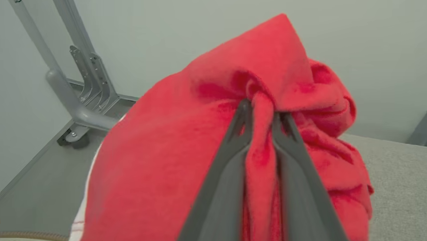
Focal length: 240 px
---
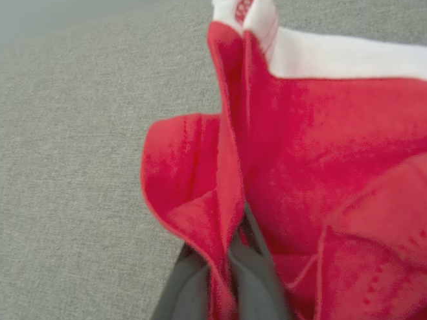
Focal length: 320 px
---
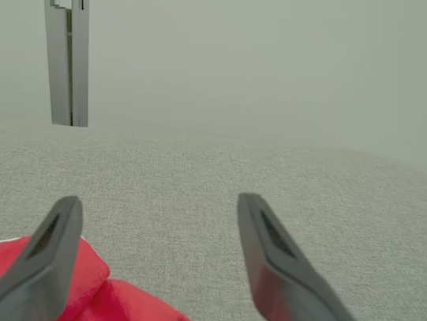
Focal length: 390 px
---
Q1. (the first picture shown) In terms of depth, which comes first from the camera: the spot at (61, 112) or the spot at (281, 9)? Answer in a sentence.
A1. Pretty sure it's the spot at (281, 9).

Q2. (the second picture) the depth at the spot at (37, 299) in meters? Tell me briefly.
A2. 0.186 meters or so.

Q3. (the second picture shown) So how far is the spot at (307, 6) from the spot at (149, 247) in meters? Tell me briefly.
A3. Roughly 0.192 meters.

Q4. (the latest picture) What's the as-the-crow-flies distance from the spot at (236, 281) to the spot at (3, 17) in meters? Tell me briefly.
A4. roughly 0.660 meters

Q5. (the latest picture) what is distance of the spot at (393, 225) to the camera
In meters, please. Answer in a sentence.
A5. That's 0.394 meters.

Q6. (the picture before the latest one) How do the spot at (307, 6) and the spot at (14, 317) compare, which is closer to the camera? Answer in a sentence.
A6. The spot at (14, 317) is nearer the lens.

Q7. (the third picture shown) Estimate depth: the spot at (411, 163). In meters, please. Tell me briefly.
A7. Roughly 0.912 meters from the viewpoint.

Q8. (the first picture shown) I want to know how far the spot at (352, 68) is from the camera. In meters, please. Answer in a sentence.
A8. The depth is 0.526 meters.

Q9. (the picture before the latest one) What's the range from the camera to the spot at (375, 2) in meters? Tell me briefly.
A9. 0.211 meters, roughly.

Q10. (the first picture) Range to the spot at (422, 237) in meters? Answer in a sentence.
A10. That's 0.232 meters.

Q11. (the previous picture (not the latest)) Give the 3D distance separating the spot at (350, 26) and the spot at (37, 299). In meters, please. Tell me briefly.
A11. Roughly 0.256 meters.

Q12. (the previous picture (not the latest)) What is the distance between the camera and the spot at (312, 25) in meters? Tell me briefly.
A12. Roughly 0.216 meters from the viewpoint.

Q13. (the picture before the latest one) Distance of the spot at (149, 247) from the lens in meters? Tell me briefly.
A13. Approximately 0.175 meters.

